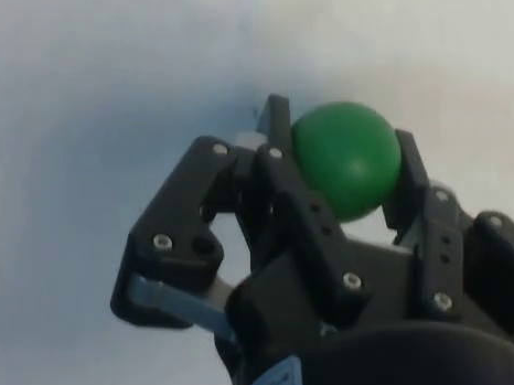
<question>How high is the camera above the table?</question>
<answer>~26 centimeters</answer>
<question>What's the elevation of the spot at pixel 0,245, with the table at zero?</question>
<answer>~0 centimeters</answer>
